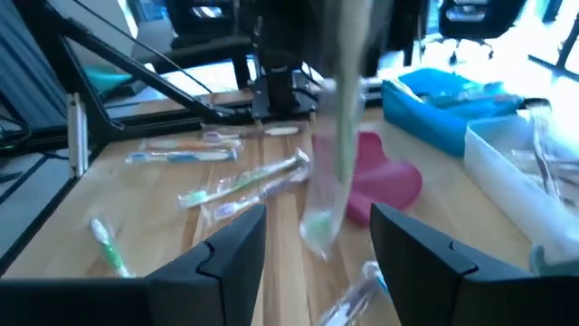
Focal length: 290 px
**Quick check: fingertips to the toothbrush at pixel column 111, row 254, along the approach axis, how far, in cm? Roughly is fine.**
19 cm

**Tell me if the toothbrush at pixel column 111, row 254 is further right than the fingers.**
no

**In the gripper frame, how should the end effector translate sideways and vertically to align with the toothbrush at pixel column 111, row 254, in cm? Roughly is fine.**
left: 23 cm, then down: 17 cm

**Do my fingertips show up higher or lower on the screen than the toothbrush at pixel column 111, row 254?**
higher

